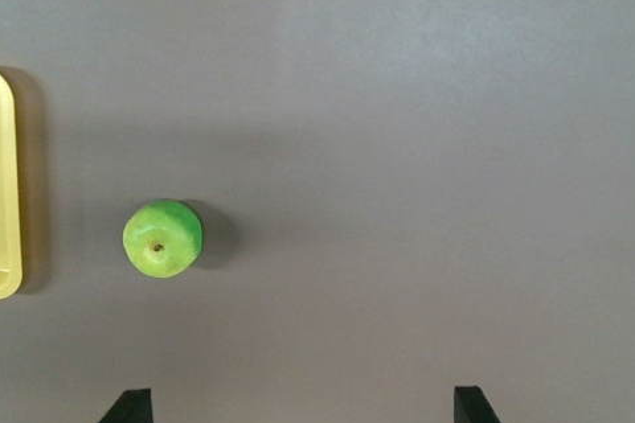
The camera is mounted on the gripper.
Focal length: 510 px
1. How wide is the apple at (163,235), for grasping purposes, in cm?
Around 8.1 cm.
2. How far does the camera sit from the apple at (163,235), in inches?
Around 20.6 in.
